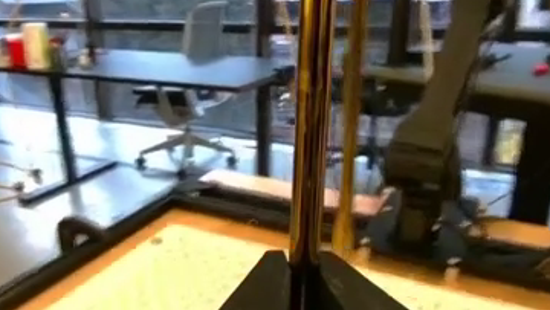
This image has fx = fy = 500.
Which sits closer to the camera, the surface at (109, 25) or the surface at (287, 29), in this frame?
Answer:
The surface at (287, 29), by the look of it.
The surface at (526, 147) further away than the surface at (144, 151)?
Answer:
No.
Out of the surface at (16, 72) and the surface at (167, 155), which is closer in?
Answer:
The surface at (16, 72), I think.
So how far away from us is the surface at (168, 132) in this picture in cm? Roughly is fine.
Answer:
Roughly 391 centimetres from the viewpoint.
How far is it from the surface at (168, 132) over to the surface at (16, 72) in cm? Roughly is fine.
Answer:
Around 153 centimetres.
